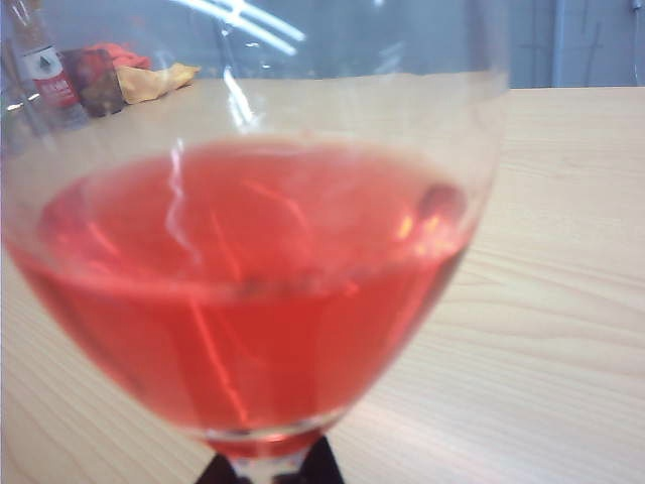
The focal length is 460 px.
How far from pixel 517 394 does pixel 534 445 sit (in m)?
0.023

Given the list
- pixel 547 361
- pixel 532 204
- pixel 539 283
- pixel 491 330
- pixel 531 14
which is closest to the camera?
pixel 547 361

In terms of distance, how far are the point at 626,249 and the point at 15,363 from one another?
0.350 metres

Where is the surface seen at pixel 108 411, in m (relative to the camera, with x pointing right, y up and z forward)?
(-0.105, -0.082, 0.221)

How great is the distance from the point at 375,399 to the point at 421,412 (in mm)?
20

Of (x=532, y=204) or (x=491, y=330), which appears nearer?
(x=491, y=330)

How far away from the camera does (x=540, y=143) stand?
390mm

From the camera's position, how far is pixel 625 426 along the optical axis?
0.166 metres

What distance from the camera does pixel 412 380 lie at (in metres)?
0.201

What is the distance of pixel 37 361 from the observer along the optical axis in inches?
10.42

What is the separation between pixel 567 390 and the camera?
183 mm

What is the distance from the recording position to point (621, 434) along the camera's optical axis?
0.535ft

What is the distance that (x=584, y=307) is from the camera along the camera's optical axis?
0.720ft

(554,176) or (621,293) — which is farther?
(554,176)

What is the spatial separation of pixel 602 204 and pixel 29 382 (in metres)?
0.353

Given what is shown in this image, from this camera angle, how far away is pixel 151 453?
0.639 feet

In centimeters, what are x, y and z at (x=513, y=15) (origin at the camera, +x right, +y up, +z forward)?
(61.0, 74.1, 151.8)

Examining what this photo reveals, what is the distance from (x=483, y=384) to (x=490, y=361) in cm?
1.3

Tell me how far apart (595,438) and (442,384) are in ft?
0.188

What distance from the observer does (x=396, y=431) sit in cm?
18.2

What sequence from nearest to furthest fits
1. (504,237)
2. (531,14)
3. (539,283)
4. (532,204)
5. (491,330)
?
1. (491,330)
2. (539,283)
3. (504,237)
4. (532,204)
5. (531,14)

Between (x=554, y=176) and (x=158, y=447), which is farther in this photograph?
(x=554, y=176)

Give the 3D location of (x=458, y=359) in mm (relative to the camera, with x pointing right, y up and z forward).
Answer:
(58, -53, 207)
